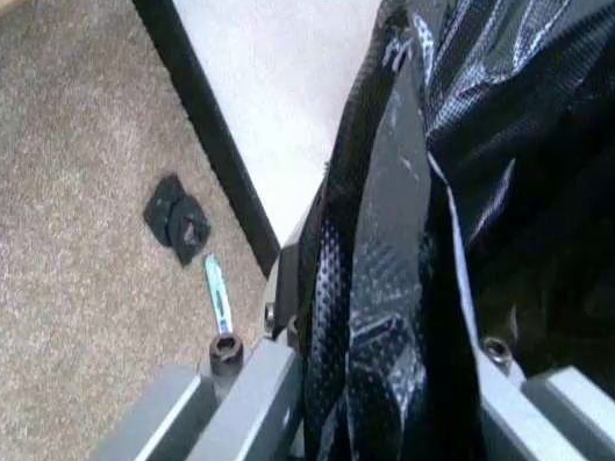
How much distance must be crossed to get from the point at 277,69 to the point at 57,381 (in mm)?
308

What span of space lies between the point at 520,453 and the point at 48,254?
0.383 meters

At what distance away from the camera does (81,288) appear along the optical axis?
35.9cm

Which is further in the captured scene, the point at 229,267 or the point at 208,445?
the point at 229,267

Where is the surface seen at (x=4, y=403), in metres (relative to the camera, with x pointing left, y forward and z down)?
(0.255, 0.306, 0.109)

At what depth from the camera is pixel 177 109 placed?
1.468ft

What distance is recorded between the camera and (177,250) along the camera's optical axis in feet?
1.466

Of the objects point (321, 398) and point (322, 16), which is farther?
point (322, 16)

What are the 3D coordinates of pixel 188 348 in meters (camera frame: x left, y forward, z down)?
(0.149, 0.466, 0.112)

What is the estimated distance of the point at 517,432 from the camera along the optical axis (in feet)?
0.217

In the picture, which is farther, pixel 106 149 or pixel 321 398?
pixel 106 149

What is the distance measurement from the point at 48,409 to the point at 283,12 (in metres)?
0.348

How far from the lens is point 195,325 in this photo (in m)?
0.475

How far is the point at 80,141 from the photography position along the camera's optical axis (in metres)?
0.357

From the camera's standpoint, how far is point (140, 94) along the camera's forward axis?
40.7cm

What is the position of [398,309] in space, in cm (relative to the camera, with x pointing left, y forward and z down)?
(-1.8, 7.6, 1.2)

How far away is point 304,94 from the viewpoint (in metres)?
0.392

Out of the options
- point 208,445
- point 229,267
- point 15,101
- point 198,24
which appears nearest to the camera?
point 208,445

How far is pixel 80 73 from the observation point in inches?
13.95

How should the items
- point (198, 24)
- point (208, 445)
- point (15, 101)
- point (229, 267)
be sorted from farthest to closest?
point (229, 267), point (198, 24), point (15, 101), point (208, 445)

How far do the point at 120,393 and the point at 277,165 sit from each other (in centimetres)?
25.8

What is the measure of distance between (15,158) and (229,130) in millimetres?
216

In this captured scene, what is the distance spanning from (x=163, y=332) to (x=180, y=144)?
0.170 meters
